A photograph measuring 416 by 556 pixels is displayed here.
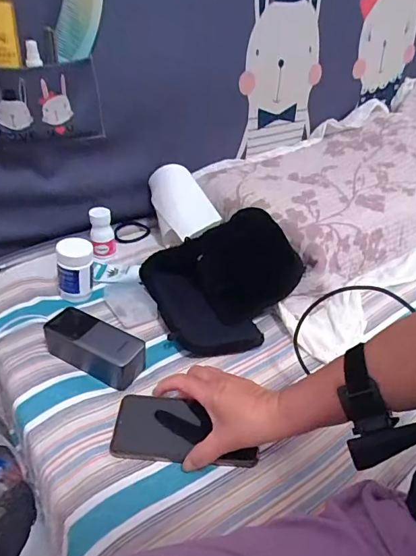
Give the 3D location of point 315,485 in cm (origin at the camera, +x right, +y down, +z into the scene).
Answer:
(11.7, 22.5, 44.0)

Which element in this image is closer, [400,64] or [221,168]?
[221,168]

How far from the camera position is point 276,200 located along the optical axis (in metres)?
0.733

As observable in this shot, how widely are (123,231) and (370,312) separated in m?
0.505

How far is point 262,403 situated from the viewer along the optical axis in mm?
422

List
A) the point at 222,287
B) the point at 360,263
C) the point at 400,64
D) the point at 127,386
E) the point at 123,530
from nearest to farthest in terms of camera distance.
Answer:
the point at 123,530 < the point at 127,386 < the point at 222,287 < the point at 360,263 < the point at 400,64

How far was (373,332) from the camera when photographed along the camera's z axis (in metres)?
0.644

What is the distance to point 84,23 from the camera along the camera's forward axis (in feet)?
2.218

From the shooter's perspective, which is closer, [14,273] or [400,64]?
[14,273]

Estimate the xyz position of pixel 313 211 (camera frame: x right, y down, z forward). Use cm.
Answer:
(17.7, -11.1, 70.3)

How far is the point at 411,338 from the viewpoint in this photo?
0.350 m

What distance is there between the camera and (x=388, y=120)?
106.5cm

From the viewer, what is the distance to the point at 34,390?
0.530 metres

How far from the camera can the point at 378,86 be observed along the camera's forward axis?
115.2 cm

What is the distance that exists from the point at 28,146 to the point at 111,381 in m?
0.398

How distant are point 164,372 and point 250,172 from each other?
48.4 cm

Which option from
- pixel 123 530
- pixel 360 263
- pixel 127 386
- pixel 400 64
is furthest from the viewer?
pixel 400 64

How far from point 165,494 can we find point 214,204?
51.6 cm

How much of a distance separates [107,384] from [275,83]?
75.0 centimetres

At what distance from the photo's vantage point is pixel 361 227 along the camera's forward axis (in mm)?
687

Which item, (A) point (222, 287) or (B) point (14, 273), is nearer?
(A) point (222, 287)

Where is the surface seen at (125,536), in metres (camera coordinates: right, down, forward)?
(-0.079, 0.246, 0.388)

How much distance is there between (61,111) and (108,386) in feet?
1.446
